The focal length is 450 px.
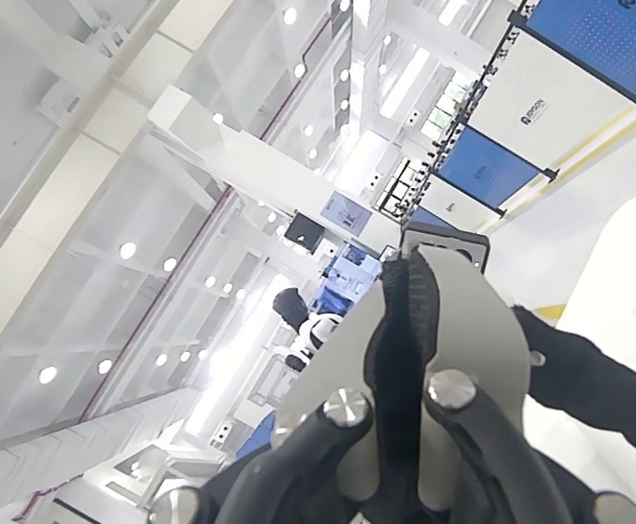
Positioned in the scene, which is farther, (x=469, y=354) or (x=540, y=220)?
(x=540, y=220)

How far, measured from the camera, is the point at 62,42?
408.0cm

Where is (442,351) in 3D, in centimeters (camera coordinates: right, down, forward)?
(2.8, 2.0, 9.5)

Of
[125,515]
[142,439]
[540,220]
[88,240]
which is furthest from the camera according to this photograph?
[142,439]

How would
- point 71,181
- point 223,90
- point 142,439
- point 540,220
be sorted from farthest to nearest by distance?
point 142,439
point 223,90
point 71,181
point 540,220

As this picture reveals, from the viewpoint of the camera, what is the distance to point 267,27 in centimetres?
565.7

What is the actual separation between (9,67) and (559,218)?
443.7 centimetres

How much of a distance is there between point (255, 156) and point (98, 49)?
1.689 meters

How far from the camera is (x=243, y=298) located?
7.345m

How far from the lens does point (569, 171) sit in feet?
11.779

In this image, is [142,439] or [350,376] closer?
[350,376]

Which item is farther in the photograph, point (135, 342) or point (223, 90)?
point (135, 342)

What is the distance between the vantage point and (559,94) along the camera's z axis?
10.344 ft

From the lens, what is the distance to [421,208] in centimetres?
553.1

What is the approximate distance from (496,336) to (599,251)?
0.674 metres

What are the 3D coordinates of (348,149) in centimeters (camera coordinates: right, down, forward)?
(52.0, -178.1, 731.2)

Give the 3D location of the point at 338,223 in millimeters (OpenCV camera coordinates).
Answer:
(259, -434, 5289)

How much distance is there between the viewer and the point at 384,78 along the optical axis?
7.218m

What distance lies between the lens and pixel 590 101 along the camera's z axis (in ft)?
10.024

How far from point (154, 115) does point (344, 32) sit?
388.2 cm

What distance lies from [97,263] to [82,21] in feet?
8.201

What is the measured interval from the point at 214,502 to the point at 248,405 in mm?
7382

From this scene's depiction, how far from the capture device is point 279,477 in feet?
0.239
